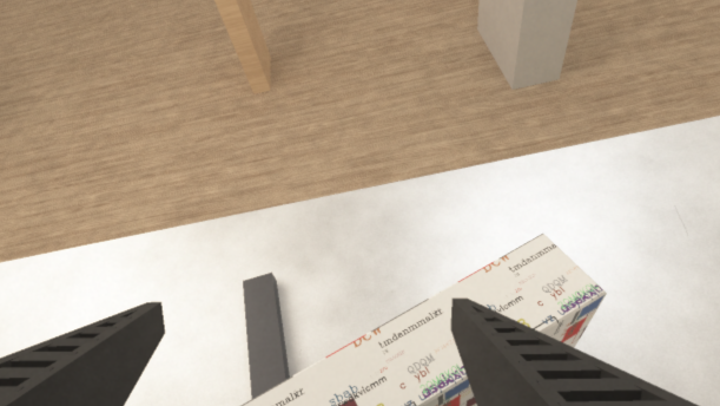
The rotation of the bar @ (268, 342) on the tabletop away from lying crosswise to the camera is 76 degrees.
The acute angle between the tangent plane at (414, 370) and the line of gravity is 90 degrees.
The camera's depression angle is 50 degrees.
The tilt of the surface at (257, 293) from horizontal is 0 degrees.
